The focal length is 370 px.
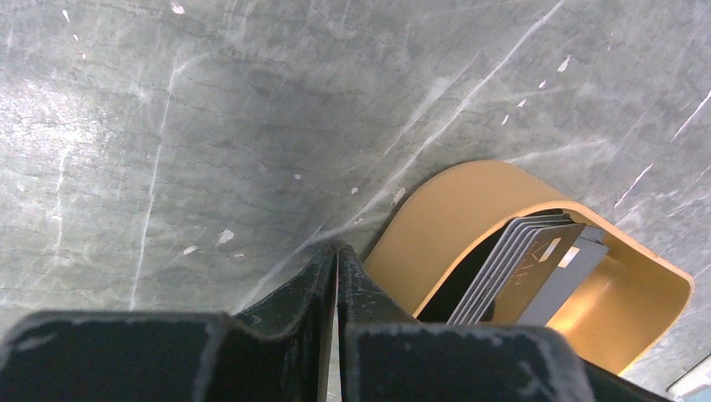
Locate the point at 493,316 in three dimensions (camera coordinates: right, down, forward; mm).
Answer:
(55, 46, 149)

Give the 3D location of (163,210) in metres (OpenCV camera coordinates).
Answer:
(-0.062, 0.003, 0.119)

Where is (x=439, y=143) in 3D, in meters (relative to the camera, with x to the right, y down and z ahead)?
(0.032, -0.022, 0.144)

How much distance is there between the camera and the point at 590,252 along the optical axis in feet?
0.554

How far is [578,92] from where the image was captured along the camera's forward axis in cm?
15.7

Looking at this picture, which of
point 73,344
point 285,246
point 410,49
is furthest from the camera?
point 285,246

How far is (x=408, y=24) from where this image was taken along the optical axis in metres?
0.117

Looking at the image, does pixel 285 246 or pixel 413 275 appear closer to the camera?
pixel 413 275

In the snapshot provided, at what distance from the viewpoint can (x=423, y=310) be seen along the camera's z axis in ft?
0.428

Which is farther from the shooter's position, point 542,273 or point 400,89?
point 542,273

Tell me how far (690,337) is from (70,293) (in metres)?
0.517

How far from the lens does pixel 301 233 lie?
143 millimetres

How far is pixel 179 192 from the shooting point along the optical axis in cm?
11.8

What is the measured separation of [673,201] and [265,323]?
0.266m

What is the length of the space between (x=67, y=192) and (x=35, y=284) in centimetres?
3.6

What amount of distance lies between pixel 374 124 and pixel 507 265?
0.215 feet

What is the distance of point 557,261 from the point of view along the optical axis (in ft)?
0.499

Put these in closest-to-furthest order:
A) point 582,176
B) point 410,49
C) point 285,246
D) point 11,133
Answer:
point 11,133, point 410,49, point 285,246, point 582,176

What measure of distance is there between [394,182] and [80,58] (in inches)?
4.09

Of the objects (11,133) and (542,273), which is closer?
(11,133)

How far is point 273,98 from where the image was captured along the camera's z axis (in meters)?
0.114

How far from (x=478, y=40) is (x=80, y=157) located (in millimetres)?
129

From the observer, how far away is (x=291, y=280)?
0.332ft
